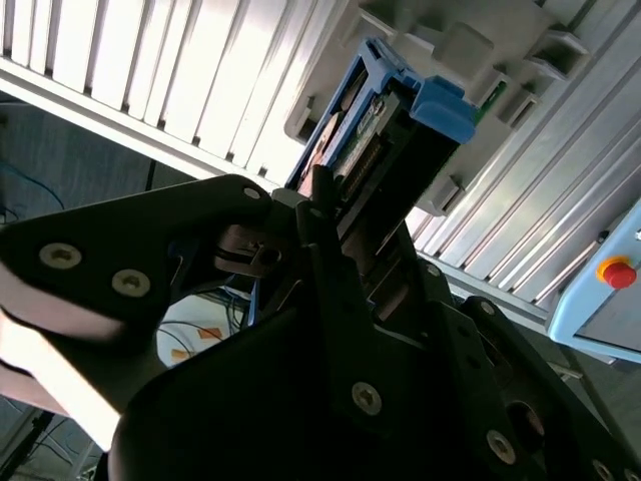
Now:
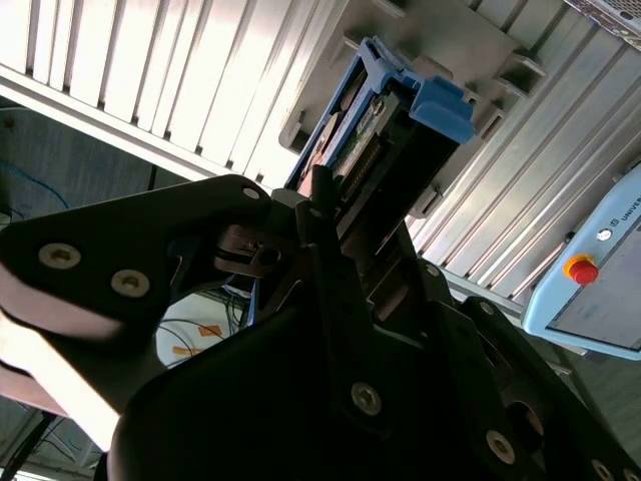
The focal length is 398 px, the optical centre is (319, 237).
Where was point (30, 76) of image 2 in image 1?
[8, 58]
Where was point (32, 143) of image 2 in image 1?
[26, 140]
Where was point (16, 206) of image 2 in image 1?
[11, 206]
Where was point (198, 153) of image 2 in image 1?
[196, 144]
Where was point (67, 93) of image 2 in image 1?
[50, 77]
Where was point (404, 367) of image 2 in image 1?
on the gripper
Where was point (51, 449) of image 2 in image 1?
[48, 453]
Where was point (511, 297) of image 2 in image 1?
[534, 301]
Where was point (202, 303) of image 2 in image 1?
[202, 304]
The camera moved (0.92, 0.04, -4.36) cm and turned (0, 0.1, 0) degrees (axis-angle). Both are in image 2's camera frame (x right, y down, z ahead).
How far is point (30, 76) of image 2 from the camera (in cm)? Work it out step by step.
Same point in image 1: (8, 58)
Lens distortion: small
With the camera's turn undone = (8, 58) rotated by (0, -0.1, 0) degrees = (7, 58)
Shift in x = 7 - 30 = -23 px
Pixels from centre = 7 - 319 = -312 px
Depth = (focal length * move right - pixels from centre * move ahead) / shift = (398 * 0.92 - (-312) * (-4.36)) / (-23) = (366.16 - 1360.32) / (-23) = -994.16 / (-23) = 43.2 cm
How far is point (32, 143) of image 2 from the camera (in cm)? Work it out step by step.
Same point in image 1: (26, 140)
Lens distortion: small
With the camera's turn undone = (26, 140) rotated by (0, -0.1, 0) degrees = (25, 140)
Shift in x = 25 - 32 = -7 px, too small to triangulate
Depth ~ 135.6 cm
